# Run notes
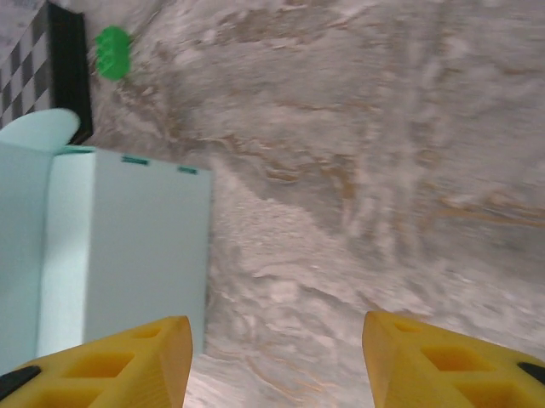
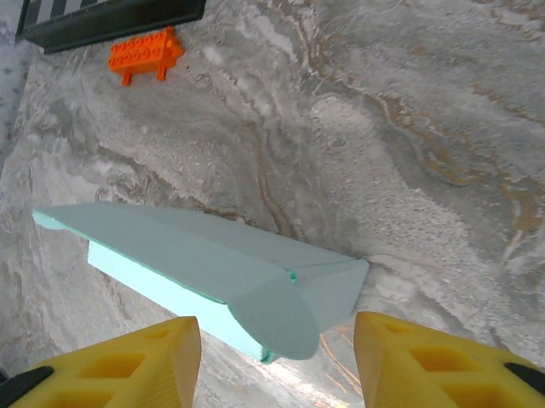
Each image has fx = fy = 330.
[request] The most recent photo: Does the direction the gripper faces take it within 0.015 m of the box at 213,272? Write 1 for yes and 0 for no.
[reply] 0
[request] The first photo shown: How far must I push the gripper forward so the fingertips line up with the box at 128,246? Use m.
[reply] 0.113 m
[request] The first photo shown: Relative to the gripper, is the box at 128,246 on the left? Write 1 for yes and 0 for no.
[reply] 1
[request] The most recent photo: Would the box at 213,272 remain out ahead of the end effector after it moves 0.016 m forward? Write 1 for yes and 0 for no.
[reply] 1
